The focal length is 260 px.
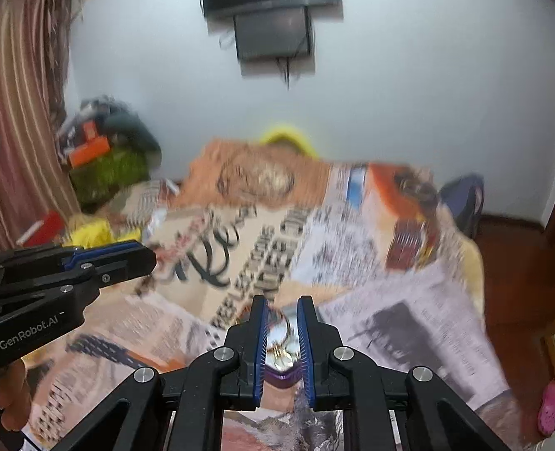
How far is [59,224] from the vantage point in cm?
106.8

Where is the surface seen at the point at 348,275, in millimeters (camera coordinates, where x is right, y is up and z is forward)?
(110, -77, 382)

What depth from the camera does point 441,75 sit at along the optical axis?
1016mm

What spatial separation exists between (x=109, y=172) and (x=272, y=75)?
114.6cm

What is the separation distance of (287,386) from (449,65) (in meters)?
1.585

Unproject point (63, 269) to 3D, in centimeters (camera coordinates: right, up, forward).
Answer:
(-12.7, -2.3, 11.2)

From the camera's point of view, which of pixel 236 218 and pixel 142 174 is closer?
pixel 236 218

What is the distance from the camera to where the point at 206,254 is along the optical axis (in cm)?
41.9

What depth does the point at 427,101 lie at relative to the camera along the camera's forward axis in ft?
3.708

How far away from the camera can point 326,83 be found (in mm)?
1229

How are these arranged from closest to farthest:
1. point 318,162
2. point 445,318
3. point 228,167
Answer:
point 445,318
point 228,167
point 318,162

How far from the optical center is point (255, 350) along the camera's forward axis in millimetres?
79

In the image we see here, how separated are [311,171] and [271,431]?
29.45 inches

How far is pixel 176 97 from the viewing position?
142.4 centimetres

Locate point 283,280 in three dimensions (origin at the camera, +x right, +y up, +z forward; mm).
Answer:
(8, -80, 373)

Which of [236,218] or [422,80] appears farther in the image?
[422,80]

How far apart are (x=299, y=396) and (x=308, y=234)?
0.918 ft

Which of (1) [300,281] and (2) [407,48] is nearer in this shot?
(1) [300,281]

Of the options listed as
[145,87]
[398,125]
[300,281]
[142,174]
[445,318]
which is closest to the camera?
[445,318]

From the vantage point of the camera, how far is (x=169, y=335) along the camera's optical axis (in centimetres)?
27.5

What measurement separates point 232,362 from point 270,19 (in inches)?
57.37

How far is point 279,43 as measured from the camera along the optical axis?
108.8 centimetres

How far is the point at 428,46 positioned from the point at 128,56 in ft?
6.122
